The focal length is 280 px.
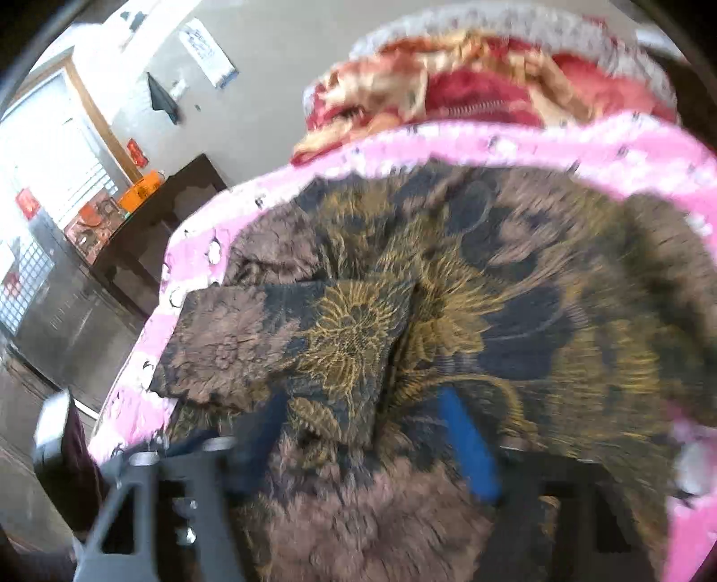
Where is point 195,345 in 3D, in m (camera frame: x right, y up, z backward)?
(-0.178, -0.033, -0.261)

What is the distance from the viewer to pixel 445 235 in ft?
0.611

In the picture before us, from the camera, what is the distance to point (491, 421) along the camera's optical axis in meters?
0.127

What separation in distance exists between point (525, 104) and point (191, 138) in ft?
5.767

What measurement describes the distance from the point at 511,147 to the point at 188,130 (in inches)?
71.22

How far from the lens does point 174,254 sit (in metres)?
0.408

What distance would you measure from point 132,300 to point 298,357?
2136mm

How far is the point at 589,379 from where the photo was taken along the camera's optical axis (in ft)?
0.356

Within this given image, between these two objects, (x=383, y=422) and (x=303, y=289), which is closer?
(x=383, y=422)

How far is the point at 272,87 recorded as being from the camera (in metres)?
0.939

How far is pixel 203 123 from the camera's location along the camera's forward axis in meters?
1.131

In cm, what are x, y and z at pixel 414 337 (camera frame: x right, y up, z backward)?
(3.4, -1.4, -16.7)

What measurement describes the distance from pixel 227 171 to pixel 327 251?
1650 mm

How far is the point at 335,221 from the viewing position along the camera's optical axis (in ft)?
0.773

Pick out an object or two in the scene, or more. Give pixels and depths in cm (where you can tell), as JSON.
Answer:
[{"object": "grey cabinet", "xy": [49, 296]}, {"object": "orange box", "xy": [144, 188], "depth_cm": 106.0}, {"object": "folded sleeve", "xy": [287, 345], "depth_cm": 20.9}]

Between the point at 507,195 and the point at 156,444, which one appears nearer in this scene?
the point at 507,195

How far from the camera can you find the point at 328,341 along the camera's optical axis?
194 millimetres
